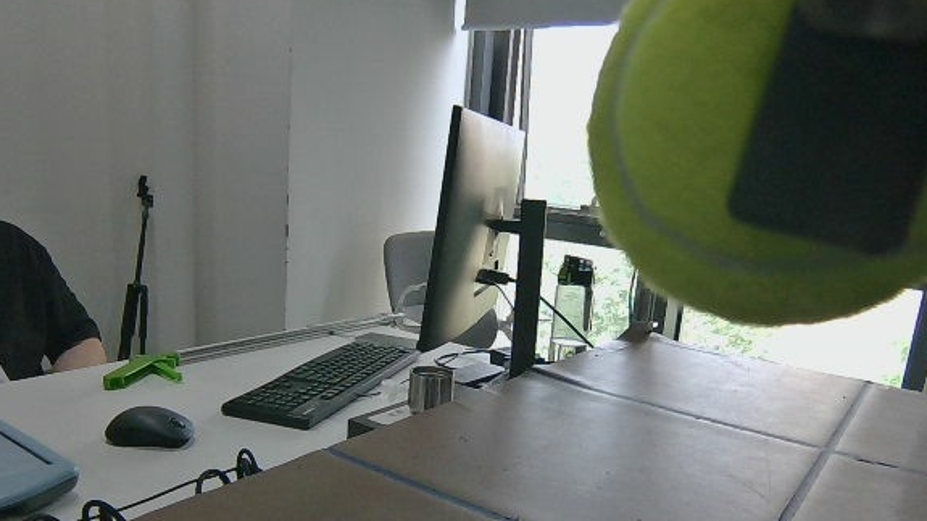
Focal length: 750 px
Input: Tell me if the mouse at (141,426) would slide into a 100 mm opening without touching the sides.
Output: yes
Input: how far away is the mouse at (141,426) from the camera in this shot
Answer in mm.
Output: 956 mm
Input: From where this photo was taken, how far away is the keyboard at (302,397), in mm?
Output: 1134 mm
